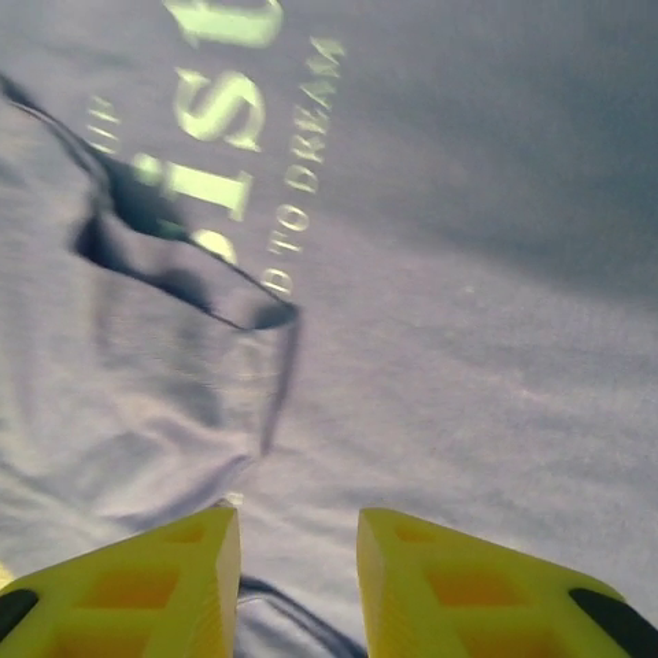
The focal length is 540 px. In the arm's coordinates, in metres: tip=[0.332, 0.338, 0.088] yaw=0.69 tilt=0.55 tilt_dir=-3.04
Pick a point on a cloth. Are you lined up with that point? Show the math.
Cloth: at (477, 191)
Where the gripper would land: (415, 408)
Offset right in the image ≈ 0.015 m
Offset up in the image ≈ 0.063 m
Image right, in the arm's axes = (cos(yaw), sin(yaw)) = (cos(0.69), sin(0.69)) = (0.771, 0.637)
Image up, in the arm's axes = (-sin(yaw), cos(yaw)) = (-0.637, 0.771)
Move = offset right × image right + offset up × image up = 0.015 × (0.771, 0.637) + 0.063 × (-0.637, 0.771) = (-0.029, 0.058) m
Target = tip + move = (0.332, 0.338) + (-0.029, 0.058) = (0.303, 0.396) m
Length of the move = √((-0.029)² + 0.058²) = 0.065 m
Lined up (within 0.02 m)? 0.065 ≥ 0.02, so no
